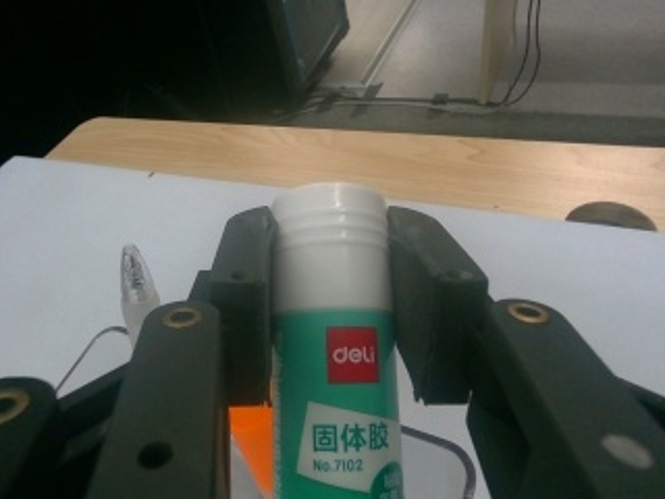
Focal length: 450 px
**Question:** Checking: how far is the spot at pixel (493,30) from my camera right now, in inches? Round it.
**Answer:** 54 inches.

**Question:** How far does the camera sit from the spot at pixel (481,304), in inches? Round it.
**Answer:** 3 inches.

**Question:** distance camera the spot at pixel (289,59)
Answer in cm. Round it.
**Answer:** 149 centimetres.

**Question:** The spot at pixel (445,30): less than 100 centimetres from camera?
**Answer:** No.

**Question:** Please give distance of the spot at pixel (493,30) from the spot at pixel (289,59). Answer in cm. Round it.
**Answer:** 63 centimetres.

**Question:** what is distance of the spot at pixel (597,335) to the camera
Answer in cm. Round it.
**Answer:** 23 centimetres.

